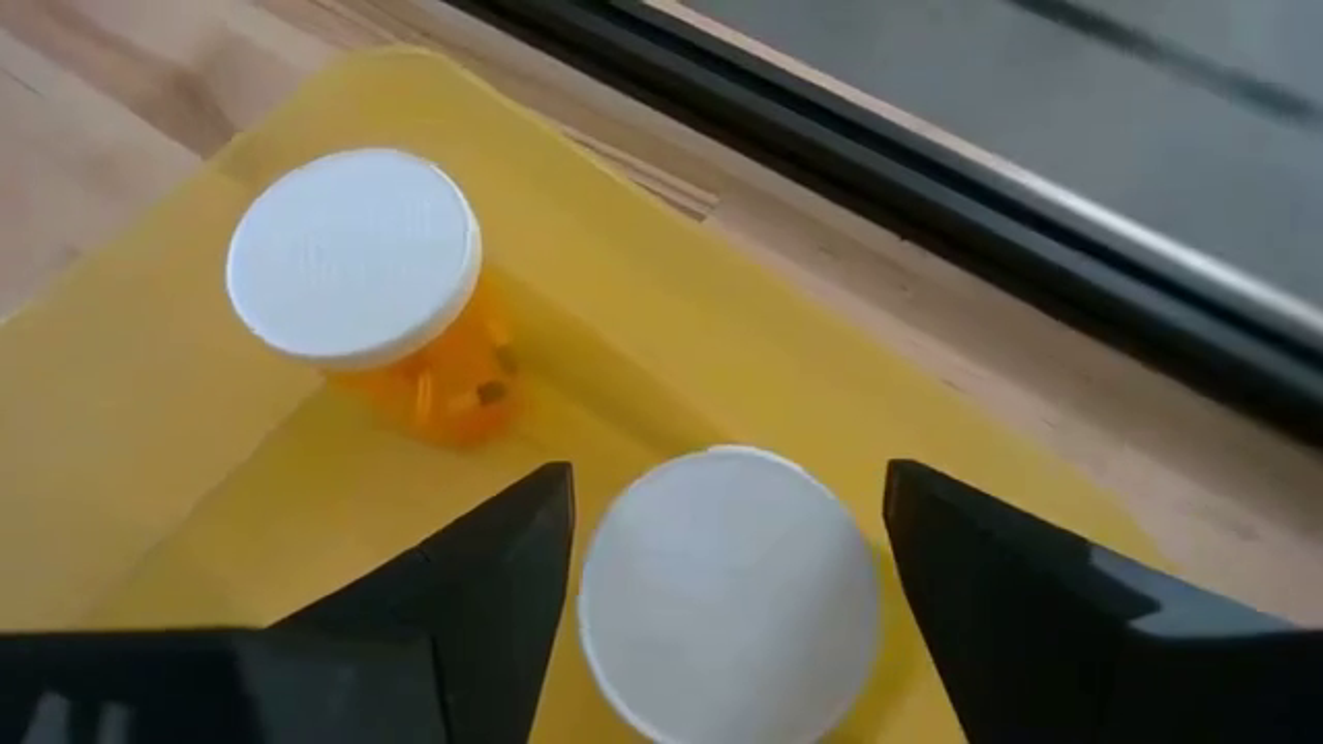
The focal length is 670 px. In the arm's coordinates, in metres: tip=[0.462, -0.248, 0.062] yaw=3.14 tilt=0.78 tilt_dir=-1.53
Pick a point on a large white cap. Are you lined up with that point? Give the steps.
Large white cap: pixel (728, 590)
Where the gripper would land if it went straight down: (745, 489)
Error right in the picture ≈ -0.003 m
Error up in the picture ≈ -0.017 m
Picture right, in the arm's axes = (cos(yaw), sin(yaw)) = (cos(3.14), sin(3.14)) = (-1.000, 0.002)
Picture up, in the arm's axes = (-sin(yaw), cos(yaw)) = (-0.002, -1.000)
Move = error right · picture right + error up · picture up = -0.003 · (-1.000, 0.002) + (-0.017) · (-0.002, -1.000) = (0.003, 0.017) m
Goal = tip + move = (0.462, -0.248) + (0.003, 0.017) = (0.465, -0.231) m
Distance to move = √(0.003² + 0.017²) = 0.017 m
Lined up (within 0.02 m)? 0.017 < 0.02, so yes
